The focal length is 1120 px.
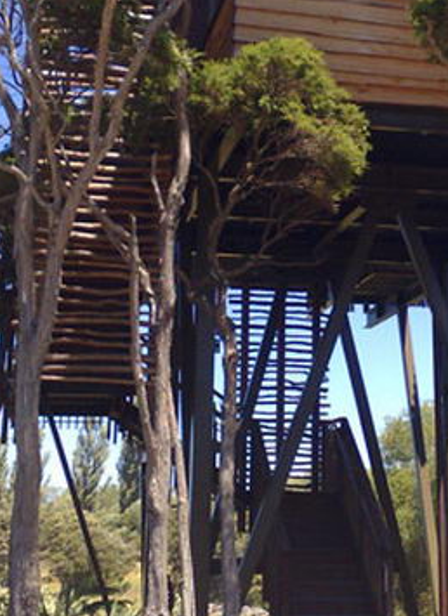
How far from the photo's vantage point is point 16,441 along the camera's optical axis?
32.2 ft

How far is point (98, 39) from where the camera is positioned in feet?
35.7

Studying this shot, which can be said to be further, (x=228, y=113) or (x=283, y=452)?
(x=283, y=452)

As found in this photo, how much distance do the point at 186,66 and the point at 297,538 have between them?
10403 millimetres

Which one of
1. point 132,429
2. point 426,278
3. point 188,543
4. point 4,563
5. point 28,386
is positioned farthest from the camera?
point 4,563

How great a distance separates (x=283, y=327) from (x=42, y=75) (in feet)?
35.1

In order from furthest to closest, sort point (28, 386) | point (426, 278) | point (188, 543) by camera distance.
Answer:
1. point (426, 278)
2. point (188, 543)
3. point (28, 386)

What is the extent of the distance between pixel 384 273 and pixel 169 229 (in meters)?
9.83

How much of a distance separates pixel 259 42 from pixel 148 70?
1.57 m

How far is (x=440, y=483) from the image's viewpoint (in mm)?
18113

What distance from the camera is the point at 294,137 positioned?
37.9 ft

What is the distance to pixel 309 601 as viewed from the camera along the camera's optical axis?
17749 mm

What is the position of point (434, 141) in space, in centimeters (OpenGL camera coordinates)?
(270, 213, -1411)

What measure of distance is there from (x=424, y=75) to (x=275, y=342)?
8573 mm

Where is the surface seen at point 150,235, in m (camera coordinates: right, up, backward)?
(-0.95, 0.95, -14.68)

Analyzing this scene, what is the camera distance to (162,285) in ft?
35.4

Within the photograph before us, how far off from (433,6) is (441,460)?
987 centimetres

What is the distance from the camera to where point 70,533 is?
4318 centimetres

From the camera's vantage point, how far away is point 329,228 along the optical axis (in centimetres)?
1752

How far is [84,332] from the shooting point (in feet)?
50.2

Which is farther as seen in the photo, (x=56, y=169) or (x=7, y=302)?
(x=7, y=302)

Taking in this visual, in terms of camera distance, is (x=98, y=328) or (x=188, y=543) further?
(x=98, y=328)

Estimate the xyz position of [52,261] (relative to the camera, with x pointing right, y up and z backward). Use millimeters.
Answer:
(-1452, 409, -9793)
